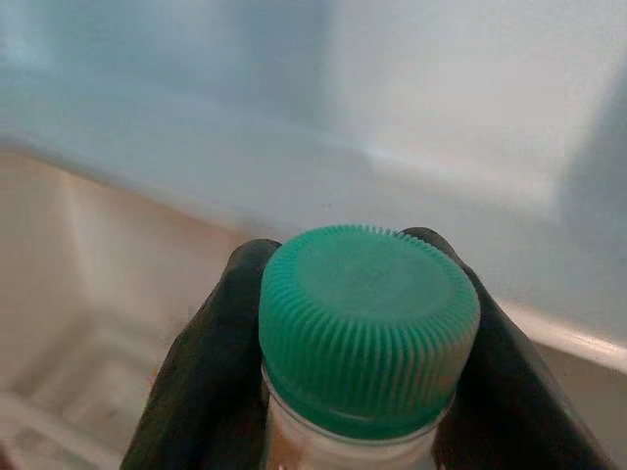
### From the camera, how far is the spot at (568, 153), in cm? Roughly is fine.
13 centimetres

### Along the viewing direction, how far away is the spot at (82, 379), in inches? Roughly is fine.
12 inches

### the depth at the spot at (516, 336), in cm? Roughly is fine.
6 centimetres

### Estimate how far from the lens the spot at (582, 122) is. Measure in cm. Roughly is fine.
12 centimetres

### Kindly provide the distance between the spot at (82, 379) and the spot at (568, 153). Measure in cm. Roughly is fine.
36 centimetres

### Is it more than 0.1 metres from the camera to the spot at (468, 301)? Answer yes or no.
no

